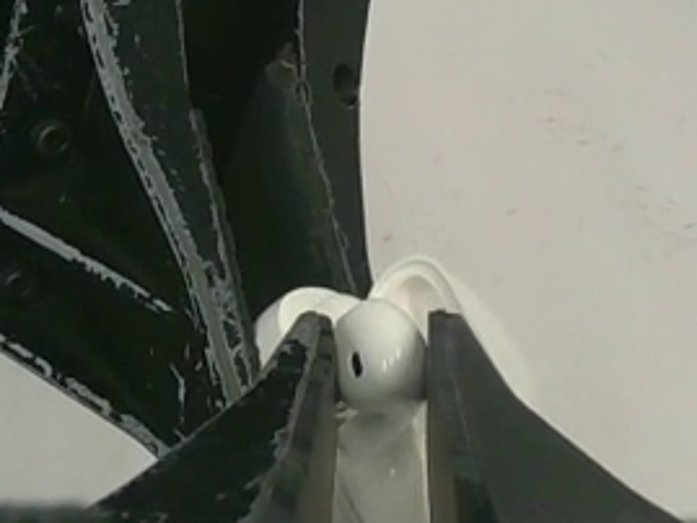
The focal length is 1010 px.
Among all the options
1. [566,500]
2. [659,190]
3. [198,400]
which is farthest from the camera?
[659,190]

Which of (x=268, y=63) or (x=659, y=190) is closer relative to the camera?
(x=268, y=63)

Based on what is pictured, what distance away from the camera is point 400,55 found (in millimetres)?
651

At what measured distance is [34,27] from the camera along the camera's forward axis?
18.3 cm

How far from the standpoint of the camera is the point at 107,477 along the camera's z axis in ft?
1.390

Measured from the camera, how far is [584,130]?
25.90 inches

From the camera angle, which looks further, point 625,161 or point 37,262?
point 625,161

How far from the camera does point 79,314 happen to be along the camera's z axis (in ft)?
0.639

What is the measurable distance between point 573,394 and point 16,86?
391mm

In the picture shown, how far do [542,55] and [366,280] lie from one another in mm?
545

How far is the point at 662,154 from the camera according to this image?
0.666 m

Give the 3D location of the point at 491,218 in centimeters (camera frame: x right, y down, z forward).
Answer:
(8.3, -2.5, 58.2)

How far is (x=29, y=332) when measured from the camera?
0.641 feet

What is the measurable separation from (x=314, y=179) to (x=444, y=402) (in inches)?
3.54

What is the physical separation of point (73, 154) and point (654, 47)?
2.088 feet

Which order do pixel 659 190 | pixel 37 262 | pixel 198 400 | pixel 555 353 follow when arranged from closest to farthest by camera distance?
pixel 198 400, pixel 37 262, pixel 555 353, pixel 659 190

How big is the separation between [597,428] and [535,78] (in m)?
0.267

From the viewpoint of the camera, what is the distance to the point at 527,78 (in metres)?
0.674

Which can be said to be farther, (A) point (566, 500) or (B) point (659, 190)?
(B) point (659, 190)

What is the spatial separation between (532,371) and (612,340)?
0.195 feet

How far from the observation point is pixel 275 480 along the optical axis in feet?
0.286

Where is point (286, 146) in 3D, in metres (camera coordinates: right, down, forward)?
(-0.012, -0.023, 0.196)

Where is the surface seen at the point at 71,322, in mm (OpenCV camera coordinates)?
(-53, 11, 196)
